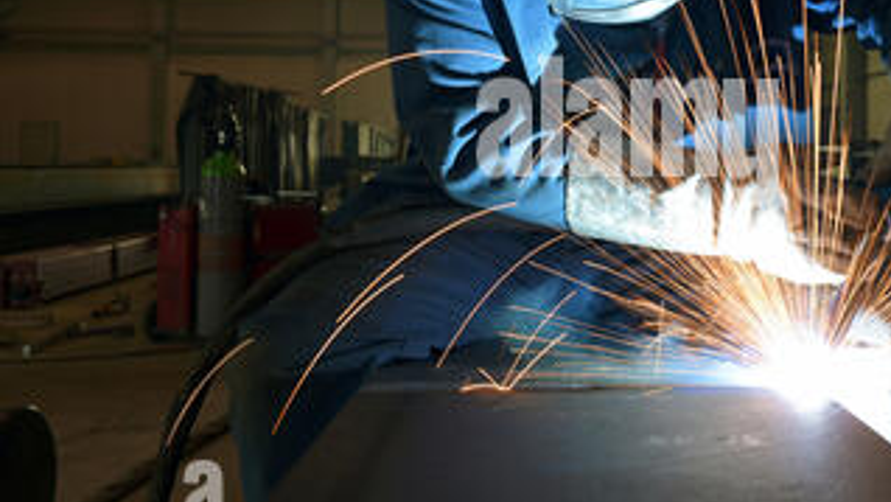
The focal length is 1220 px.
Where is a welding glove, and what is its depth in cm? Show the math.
Location: (696, 220)
Endpoints: (567, 194), (841, 276)
Span in the image = sqrt((841 - 567)**2 + (276 - 194)**2) = 286 px
True span ~ 28.7 cm
Depth = focal length * true span / span in the image = 1220 * 28.7 / 286 = 122.4 cm
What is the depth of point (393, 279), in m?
1.394
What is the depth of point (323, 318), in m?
1.320
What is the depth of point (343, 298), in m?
1.352
